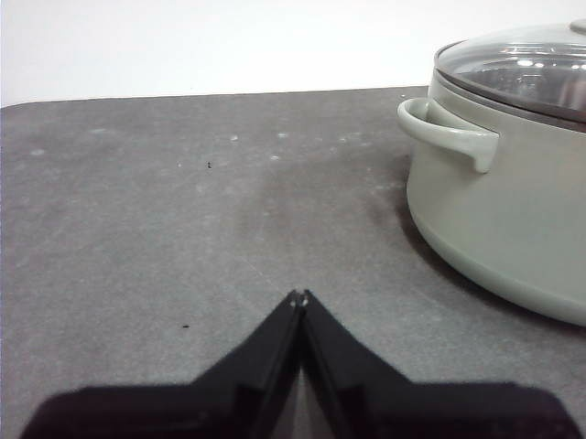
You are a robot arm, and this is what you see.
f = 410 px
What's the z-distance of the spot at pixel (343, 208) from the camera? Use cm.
40.6 centimeters
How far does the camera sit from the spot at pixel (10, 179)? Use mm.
462 millimeters
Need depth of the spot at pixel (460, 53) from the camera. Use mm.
335 millimeters
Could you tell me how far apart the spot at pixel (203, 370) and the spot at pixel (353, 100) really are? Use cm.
55.6 centimeters
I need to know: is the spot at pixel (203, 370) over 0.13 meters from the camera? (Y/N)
Y
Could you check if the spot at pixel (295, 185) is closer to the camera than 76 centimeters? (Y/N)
Y
